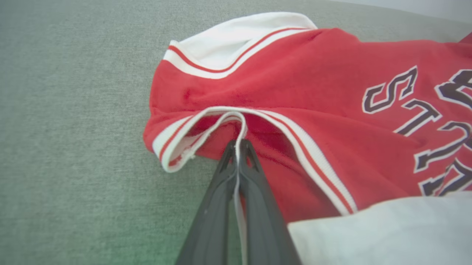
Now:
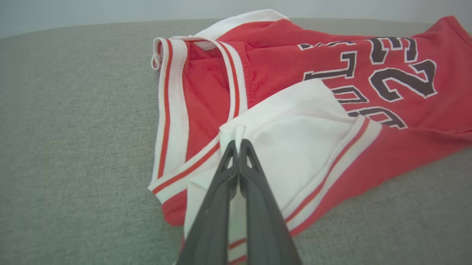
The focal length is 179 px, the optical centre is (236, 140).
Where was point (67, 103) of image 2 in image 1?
out of view
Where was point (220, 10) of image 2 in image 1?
out of view
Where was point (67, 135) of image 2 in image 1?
out of view
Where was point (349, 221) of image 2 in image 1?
out of view
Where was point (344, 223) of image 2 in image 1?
out of view
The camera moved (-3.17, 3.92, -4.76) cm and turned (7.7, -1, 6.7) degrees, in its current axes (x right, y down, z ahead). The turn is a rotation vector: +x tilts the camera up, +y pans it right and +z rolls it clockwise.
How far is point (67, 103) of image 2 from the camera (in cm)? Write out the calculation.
In image 1: out of view, so can't triangulate
Estimated depth ≈ 15.5 cm
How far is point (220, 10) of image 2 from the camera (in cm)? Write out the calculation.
In image 1: out of view, so can't triangulate
Estimated depth ≈ 41.5 cm
